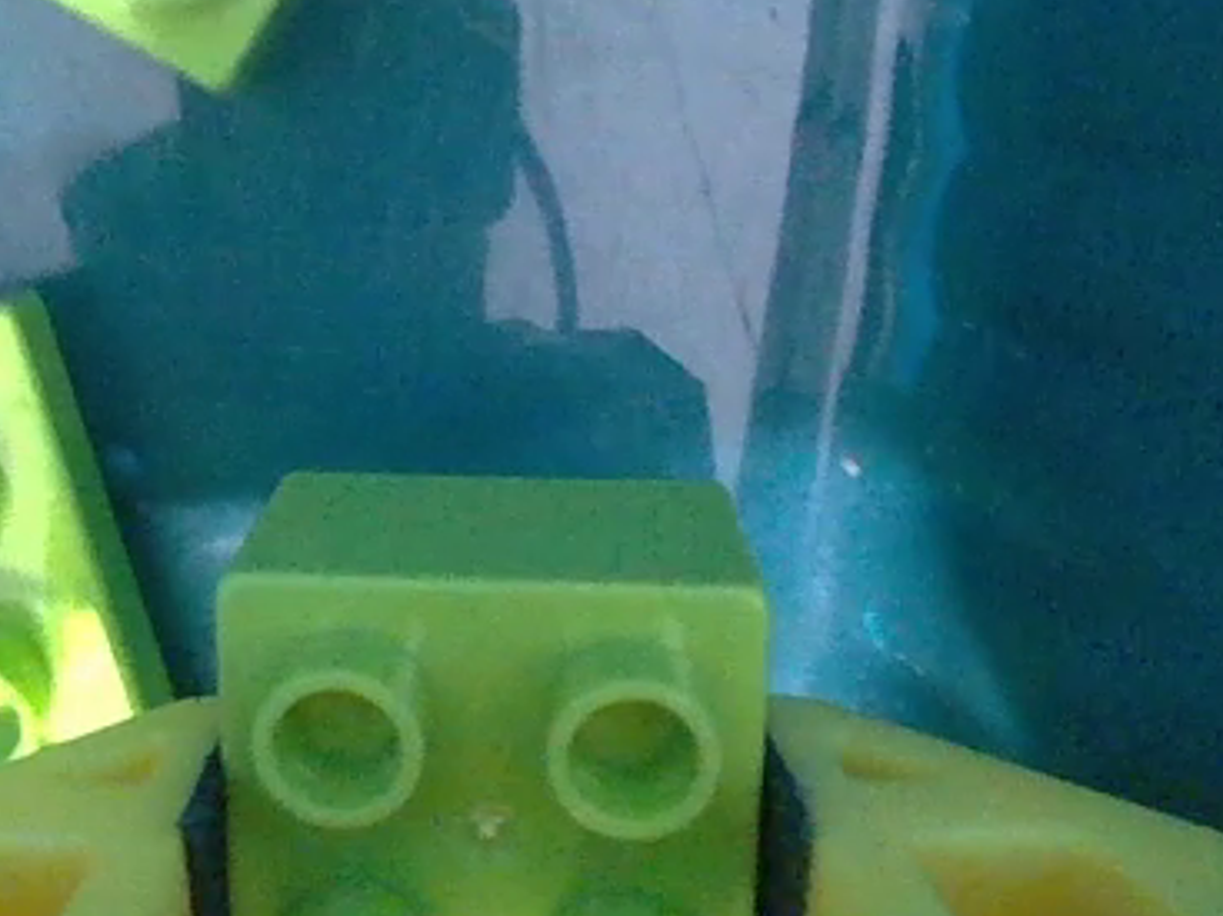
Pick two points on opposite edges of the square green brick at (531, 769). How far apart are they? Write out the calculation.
Physical size ≈ 3.2 cm
Edge pixels: (224, 769), (761, 769)
Apparent size = 761 − 224 = 537 px
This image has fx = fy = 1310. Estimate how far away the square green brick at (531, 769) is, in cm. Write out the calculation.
Depth = focal length × physical size / apparent size = 1310 × 3.2 / 537 = 7.8 cm
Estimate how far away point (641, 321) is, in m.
0.115
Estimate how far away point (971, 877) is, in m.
0.069
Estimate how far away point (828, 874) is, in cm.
6.7
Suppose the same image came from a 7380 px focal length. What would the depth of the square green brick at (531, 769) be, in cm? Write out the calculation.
Depth = focal length × physical size / apparent size = 7380 × 3.2 / 537 = 44.0 cm
